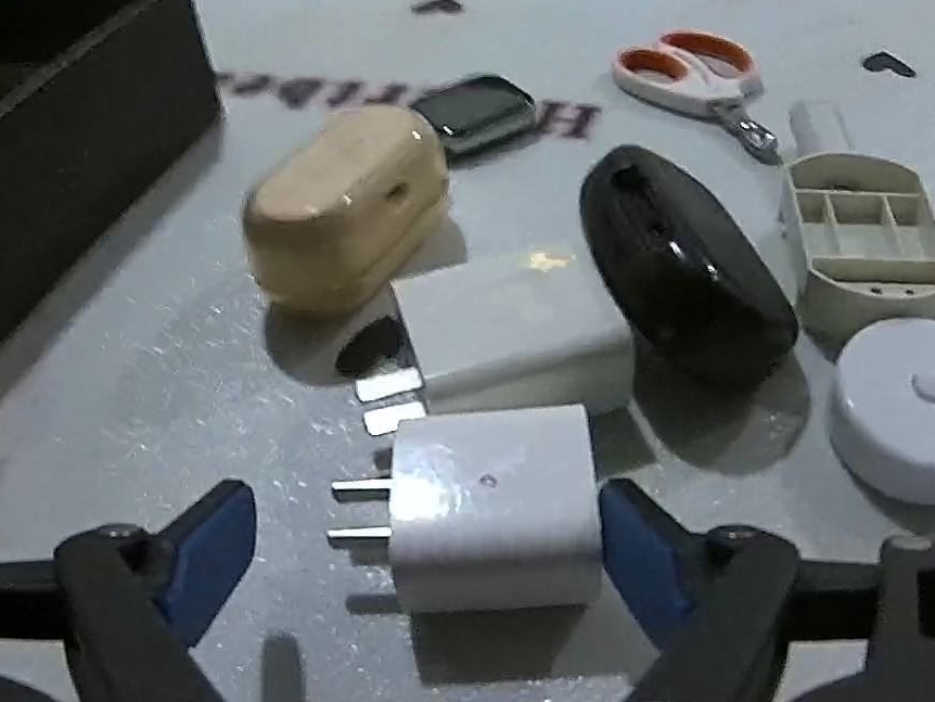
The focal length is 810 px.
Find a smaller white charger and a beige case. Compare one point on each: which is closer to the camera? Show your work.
Smaller white charger: pixel (495, 508), depth ≈ 13.1 cm
Beige case: pixel (337, 219), depth ≈ 21.9 cm
Comparison: 13.1 < 21.9
Closer: smaller white charger
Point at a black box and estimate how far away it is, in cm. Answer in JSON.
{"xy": [12, 120], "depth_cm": 23.2}
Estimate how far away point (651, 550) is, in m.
0.10
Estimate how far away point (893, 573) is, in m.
0.07
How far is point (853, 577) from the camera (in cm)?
8.1
